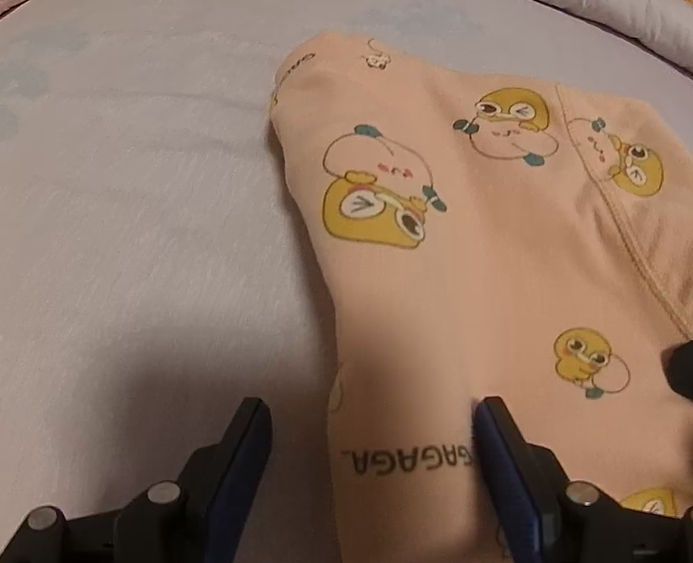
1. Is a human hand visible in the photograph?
No, no human hand is visible.
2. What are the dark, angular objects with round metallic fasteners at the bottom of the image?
The jaws of a gripper
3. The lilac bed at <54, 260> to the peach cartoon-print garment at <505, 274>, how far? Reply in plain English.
The actual distance between the lilac bed at <54, 260> and the peach cartoon-print garment at <505, 274> is close to 16.3 cm.
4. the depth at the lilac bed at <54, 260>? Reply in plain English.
From where the picture was taken, the lilac bed at <54, 260> is about 13.9 cm away.
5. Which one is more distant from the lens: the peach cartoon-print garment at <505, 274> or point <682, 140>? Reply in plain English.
In terms of distance to the camera, between the peach cartoon-print garment at <505, 274> and point <682, 140> the larger belongs to point <682, 140>.
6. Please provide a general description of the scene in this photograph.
A piece of peach fabric printed with yellow cartoon characters lies on a pale, greyish-lilac cloth surface. The black jaws of a gripper extend into view from the bottom edge, with one of them positioned over the printed fabric.
